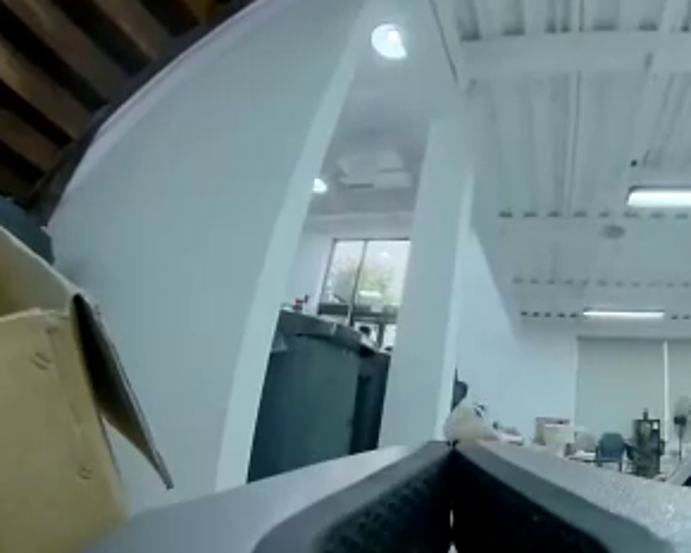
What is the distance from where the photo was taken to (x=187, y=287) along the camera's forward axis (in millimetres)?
1021

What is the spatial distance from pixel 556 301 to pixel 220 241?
434.1 cm

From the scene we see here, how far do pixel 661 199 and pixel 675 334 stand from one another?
3227 millimetres

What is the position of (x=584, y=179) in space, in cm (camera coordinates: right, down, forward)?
(191.6, -80.4, 243.6)

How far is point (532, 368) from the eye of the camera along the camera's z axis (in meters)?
4.523

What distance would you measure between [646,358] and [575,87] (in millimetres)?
4091

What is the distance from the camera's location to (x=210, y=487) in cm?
75.4

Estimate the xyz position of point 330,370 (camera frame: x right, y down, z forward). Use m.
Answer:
(-0.059, 0.323, 1.256)

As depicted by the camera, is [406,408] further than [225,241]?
Yes

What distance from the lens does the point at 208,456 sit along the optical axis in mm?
784

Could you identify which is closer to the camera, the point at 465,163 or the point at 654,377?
the point at 465,163

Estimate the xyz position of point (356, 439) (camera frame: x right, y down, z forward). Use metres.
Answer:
(0.023, 0.698, 1.507)

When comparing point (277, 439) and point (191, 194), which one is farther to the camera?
point (191, 194)

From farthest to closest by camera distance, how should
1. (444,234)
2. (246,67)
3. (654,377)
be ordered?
(654,377)
(444,234)
(246,67)

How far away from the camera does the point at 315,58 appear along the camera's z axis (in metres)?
1.205

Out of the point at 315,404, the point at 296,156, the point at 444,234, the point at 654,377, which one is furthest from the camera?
the point at 654,377

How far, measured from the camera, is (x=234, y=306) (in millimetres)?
902

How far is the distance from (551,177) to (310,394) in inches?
100.76

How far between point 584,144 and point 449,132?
1127 mm

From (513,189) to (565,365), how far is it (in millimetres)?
2911

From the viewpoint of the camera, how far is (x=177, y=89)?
170.6 cm

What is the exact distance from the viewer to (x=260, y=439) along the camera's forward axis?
1.060 metres

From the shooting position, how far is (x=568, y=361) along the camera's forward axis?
4269 mm
